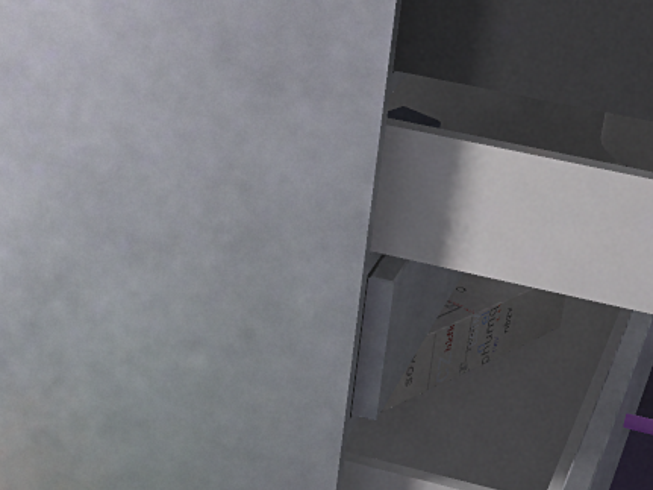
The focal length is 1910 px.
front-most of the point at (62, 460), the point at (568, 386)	The point at (62, 460).
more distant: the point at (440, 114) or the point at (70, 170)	The point at (440, 114).
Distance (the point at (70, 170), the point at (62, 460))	6.1 inches.
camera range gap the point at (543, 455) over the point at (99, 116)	7.3 inches.
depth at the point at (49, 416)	36.2 inches.
